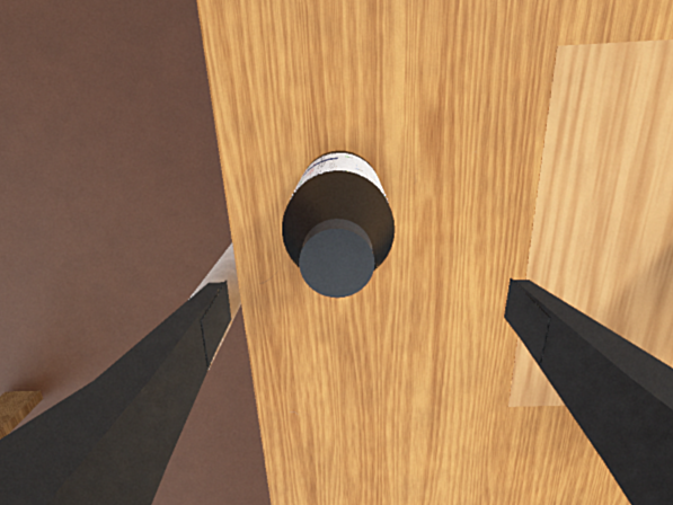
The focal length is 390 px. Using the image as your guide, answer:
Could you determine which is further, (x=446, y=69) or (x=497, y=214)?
(x=497, y=214)

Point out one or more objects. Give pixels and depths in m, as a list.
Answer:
- bottle [337,237]: 0.152 m

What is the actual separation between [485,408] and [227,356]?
91.4 centimetres

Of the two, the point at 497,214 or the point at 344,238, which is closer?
the point at 344,238

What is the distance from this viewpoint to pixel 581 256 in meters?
0.295

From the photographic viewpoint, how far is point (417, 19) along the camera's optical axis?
0.241m

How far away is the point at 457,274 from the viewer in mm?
303

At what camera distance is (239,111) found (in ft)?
0.859

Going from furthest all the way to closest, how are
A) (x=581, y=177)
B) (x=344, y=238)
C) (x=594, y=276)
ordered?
1. (x=594, y=276)
2. (x=581, y=177)
3. (x=344, y=238)

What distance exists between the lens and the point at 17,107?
0.891 meters

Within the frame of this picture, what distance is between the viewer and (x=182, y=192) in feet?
3.138

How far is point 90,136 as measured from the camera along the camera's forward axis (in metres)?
0.912

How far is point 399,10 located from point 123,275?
102.6 cm

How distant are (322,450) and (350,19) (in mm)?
355

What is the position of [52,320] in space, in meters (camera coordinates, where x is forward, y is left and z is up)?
(1.097, 0.792, -0.190)

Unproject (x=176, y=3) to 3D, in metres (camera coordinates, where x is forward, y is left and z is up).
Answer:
(0.810, 0.332, 0.516)

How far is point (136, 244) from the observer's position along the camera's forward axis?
3.308ft

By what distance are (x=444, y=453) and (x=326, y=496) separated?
0.415ft
